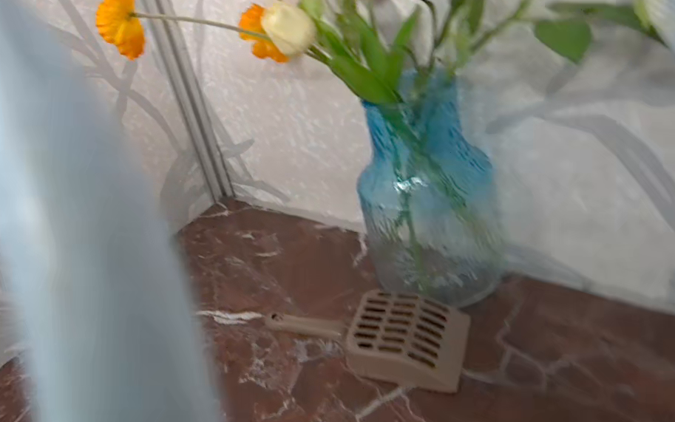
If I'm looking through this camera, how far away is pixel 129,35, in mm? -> About 417 mm from the camera.
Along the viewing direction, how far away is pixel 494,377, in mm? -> Estimated at 456 mm.
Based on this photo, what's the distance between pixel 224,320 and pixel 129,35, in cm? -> Close to 31.1 cm.
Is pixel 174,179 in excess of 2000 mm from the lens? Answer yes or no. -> no
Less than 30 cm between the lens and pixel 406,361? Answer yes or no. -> no
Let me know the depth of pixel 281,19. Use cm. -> It's about 38.8 cm away.
